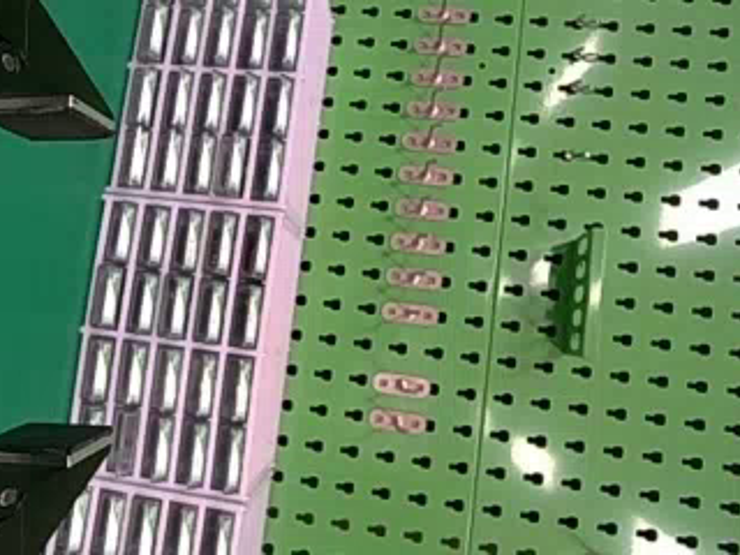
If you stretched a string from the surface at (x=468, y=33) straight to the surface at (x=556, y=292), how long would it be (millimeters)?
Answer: about 400 mm
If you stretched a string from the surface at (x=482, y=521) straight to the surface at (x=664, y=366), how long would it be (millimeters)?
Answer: about 319 mm
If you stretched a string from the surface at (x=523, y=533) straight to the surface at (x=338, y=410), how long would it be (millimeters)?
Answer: about 291 mm
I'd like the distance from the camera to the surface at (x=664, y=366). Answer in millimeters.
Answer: about 684 mm
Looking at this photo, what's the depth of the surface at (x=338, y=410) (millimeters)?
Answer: about 693 mm
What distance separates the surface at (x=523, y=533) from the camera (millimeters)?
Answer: about 665 mm
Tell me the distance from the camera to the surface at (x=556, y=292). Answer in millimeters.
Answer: about 715 mm
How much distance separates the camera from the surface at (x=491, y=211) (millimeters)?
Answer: about 718 mm
